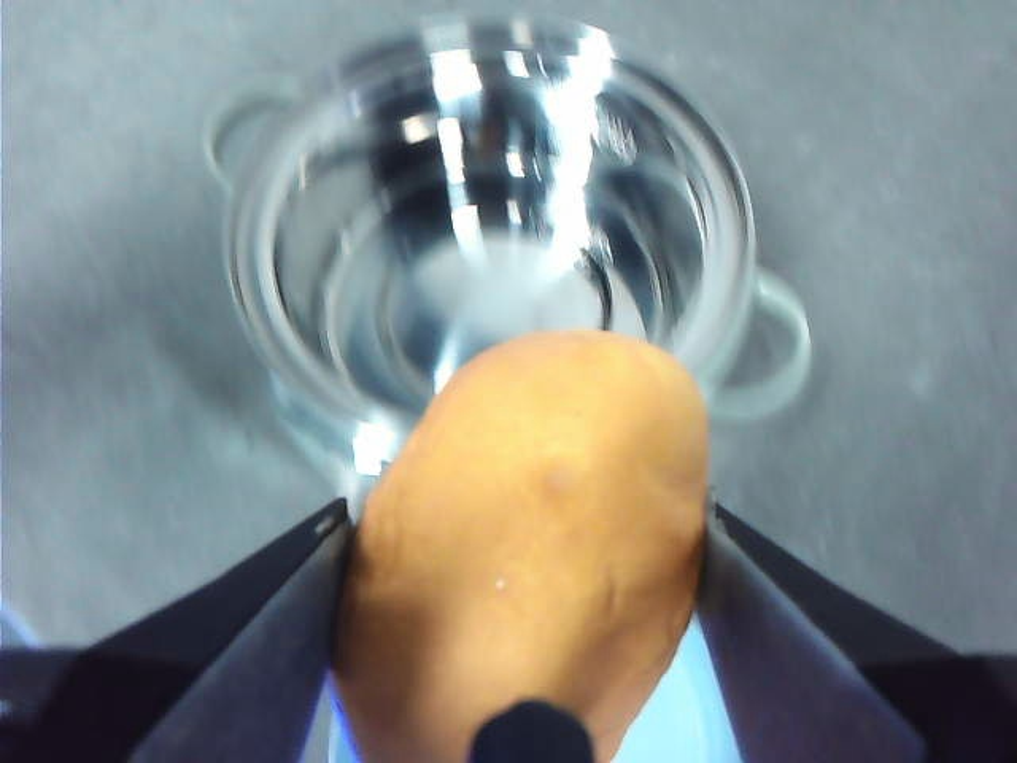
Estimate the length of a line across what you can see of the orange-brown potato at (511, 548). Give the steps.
True size: about 5.5 cm
Edges: (357, 537), (697, 562)
Size in the image = sqrt((697 - 357)^2 + (562 - 537)^2) = 341 px
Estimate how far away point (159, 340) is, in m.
0.444
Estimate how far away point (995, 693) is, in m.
0.060
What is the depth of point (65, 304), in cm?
45.2
